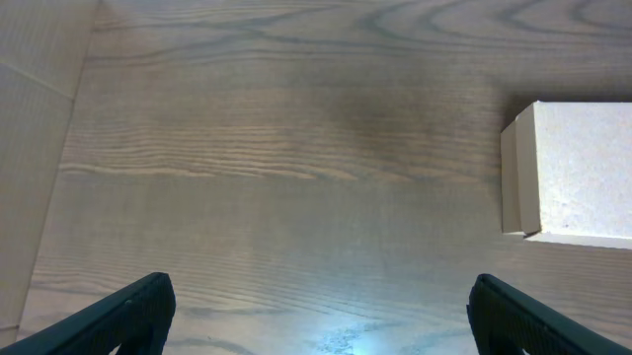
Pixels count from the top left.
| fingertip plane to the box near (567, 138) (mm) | 232 |
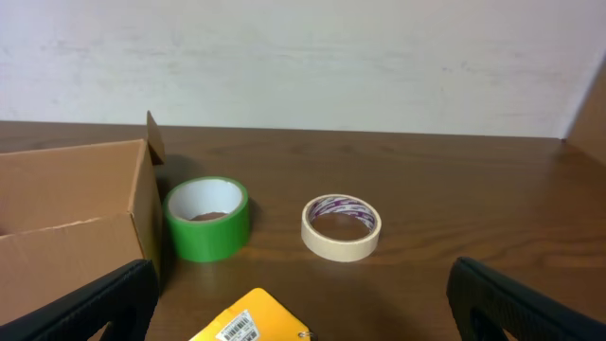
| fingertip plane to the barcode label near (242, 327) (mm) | 95 |
